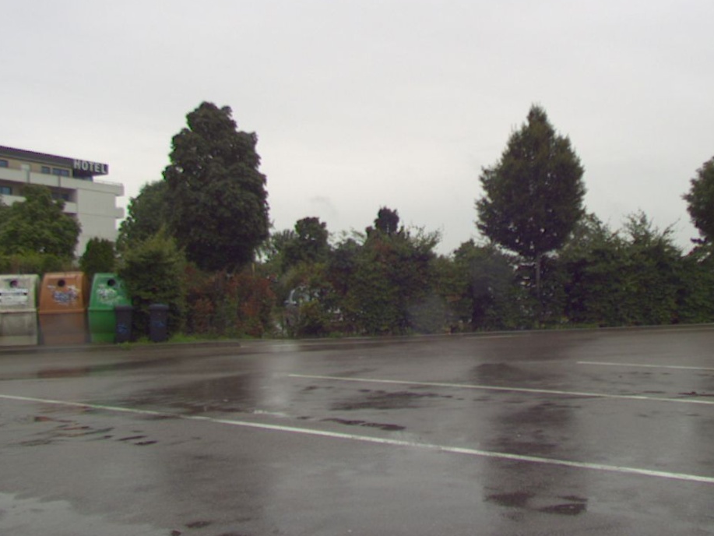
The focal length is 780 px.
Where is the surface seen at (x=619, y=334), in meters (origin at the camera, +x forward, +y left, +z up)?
(22.77, -7.91, -1.94)

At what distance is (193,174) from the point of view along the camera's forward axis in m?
24.6

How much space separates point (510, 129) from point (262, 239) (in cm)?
839

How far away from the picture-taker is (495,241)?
23055mm

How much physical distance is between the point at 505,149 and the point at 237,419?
1134 cm

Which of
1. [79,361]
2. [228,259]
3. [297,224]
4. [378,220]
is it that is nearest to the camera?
[79,361]

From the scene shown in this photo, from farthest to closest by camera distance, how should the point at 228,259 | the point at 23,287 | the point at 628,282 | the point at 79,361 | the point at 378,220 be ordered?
the point at 378,220 > the point at 228,259 > the point at 628,282 > the point at 23,287 > the point at 79,361

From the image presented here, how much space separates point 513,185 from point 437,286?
3.66 m

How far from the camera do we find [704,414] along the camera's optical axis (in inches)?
316

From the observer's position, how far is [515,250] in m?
23.0

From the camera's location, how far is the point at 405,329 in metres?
22.0

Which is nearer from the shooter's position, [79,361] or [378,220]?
[79,361]

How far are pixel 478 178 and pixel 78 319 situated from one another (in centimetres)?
1209

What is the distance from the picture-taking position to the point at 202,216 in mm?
23191

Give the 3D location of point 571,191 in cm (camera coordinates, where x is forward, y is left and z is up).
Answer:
(2235, -632, 219)

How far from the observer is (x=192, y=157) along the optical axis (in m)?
23.7

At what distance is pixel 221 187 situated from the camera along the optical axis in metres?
23.2

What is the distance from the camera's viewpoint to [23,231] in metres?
34.5

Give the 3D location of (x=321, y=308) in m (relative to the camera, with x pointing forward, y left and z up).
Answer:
(21.96, 0.97, -1.09)

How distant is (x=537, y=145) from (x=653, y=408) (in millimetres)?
14967

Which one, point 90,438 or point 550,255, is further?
point 550,255

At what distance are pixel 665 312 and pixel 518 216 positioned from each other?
5381mm

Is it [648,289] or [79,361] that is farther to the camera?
[648,289]
